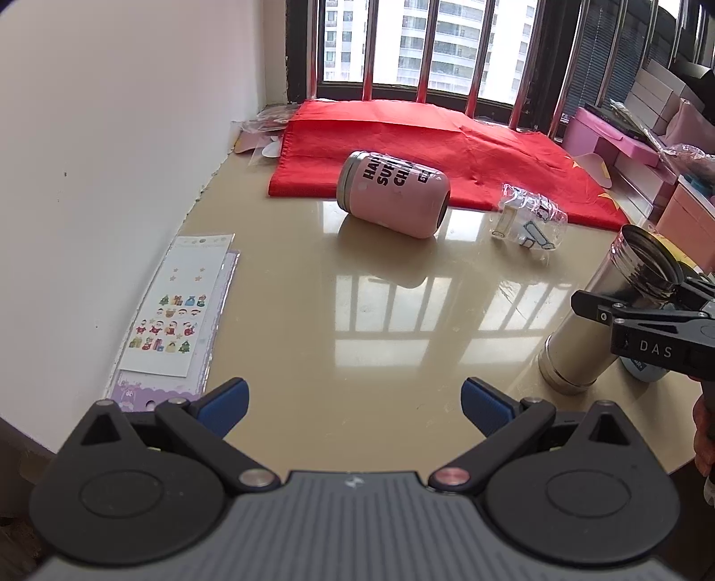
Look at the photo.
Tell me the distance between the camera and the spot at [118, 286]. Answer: 25.8 centimeters
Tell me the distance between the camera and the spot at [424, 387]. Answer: 25.9 centimeters
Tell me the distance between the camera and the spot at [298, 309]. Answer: 30.5 centimeters
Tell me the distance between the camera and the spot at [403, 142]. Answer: 51.5 centimeters
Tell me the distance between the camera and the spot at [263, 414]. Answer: 23.5 centimeters
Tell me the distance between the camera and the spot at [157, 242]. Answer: 33.1 centimeters
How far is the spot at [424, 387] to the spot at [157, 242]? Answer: 32.2 centimeters
